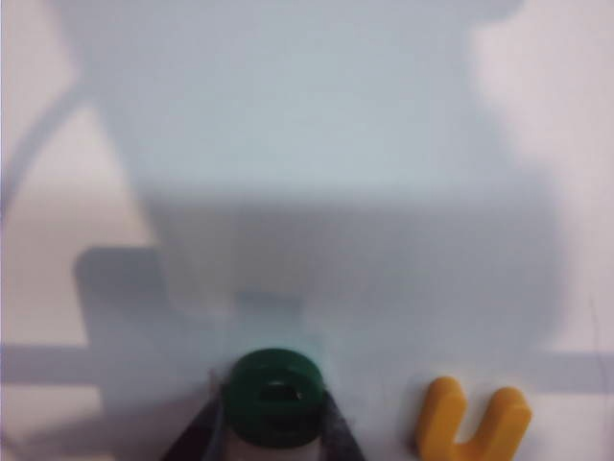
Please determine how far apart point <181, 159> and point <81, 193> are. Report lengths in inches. That's roughly 0.9 in.
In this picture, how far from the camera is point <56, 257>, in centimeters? 9.3 cm or so.
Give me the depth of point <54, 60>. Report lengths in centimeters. It's about 7.8 cm away.
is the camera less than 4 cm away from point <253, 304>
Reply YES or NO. NO
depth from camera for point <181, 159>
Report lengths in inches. Roughly 3.3 in.
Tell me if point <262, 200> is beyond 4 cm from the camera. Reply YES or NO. YES
